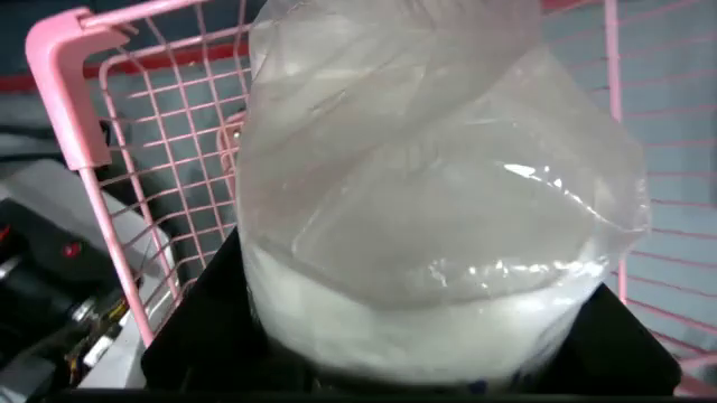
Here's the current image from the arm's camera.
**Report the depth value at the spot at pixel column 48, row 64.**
around 20.2 cm

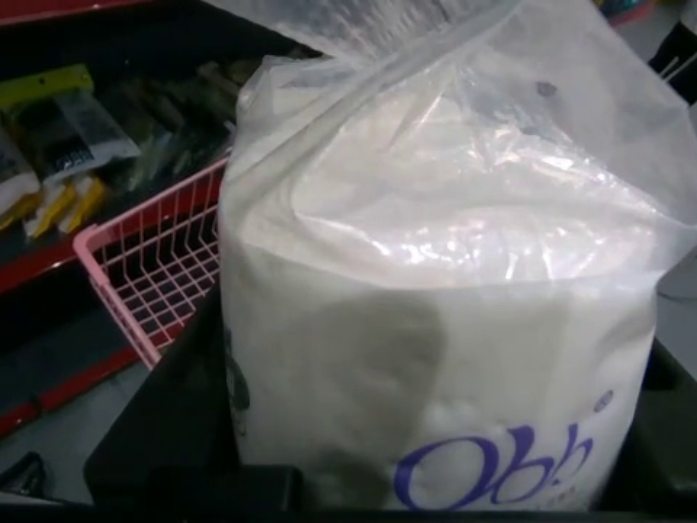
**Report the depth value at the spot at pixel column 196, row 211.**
around 70.6 cm

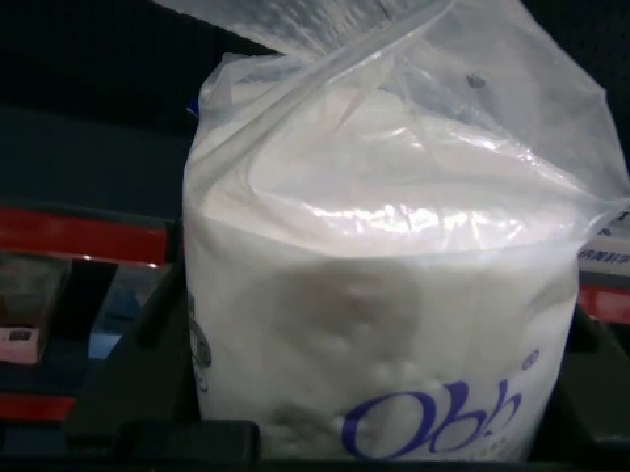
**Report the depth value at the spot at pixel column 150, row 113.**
around 48.8 cm

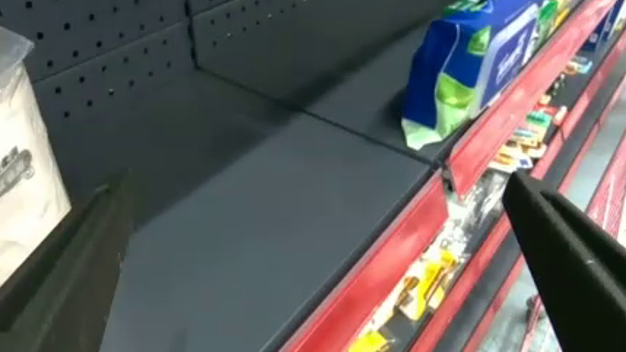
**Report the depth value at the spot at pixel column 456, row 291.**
around 83.5 cm

